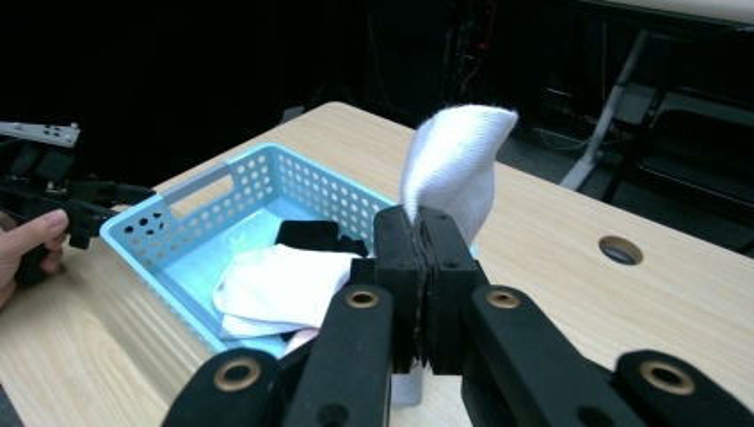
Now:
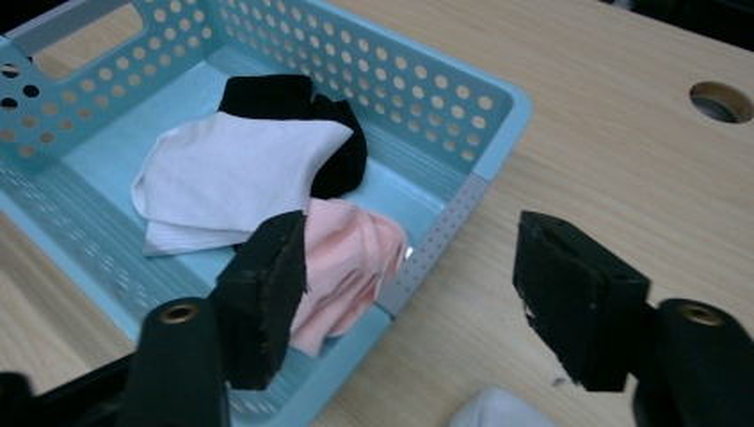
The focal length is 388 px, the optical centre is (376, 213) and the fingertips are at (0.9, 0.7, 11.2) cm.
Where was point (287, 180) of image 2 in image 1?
[324, 290]
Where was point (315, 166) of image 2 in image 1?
[342, 282]
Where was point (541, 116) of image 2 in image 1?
[496, 255]
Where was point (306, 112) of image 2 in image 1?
[335, 246]
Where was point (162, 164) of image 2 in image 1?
[238, 276]
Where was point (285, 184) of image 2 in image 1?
[322, 292]
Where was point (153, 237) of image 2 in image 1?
[227, 325]
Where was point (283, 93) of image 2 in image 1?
[320, 233]
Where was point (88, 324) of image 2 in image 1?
[176, 385]
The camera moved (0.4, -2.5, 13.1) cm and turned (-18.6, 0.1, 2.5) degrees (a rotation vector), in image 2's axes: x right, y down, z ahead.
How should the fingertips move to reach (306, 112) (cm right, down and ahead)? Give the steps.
Same point in image 1: (335, 246)
Lens distortion: small
Without the rotation = (335, 246) rotated by (18.6, -0.1, -2.5) degrees = (332, 120)
Shift in x = 332 - 306 = 26 px
Pixels from centre = 332 - 376 = -44 px
Depth = (focal length · move right - pixels from centre · move ahead) / shift = (388 · 0.4 - (-44) · 13.1) / 26 = (155.2 - (-576.4)) / 26 = 731.6 / 26 = 28.1 cm
Right of the camera = (x - centre x) · depth / focal length = (306 - 376) · 28.1 / 388 = -5.1 cm
Down from the camera = (y - centre y) · depth / focal length = (112 - 213) · 28.1 / 388 = -7.3 cm
Offset = (right, down, depth) - fingertips = (-5.1, -7.3, 28.1) - (0.9, 0.7, 11.2) = (-6.0, -8.0, 16.9) cm
Between the fingers? no
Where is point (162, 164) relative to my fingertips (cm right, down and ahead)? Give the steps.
Same point in image 1: (238, 276)
Lens distortion: small
Without the rotation = (238, 276) rotated by (18.6, -0.1, -2.5) degrees = (238, 155)
Shift in x = 238 - 162 = 76 px
Pixels from centre = 238 - 376 = -138 px
Depth = (focal length · move right - pixels from centre · move ahead) / shift = (388 · 0.4 - (-138) · 13.1) / 76 = (155.2 - (-1807.8)) / 76 = 1963 / 76 = 25.8 cm
Right of the camera = (x - centre x) · depth / focal length = (162 - 376) · 25.8 / 388 = -14.2 cm
Down from the camera = (y - centre y) · depth / focal length = (164 - 213) · 25.8 / 388 = -3.3 cm
Offset = (right, down, depth) - fingertips = (-14.2, -3.3, 25.8) - (0.9, 0.7, 11.2) = (-15.1, -4.0, 14.6) cm
Between the fingers? no
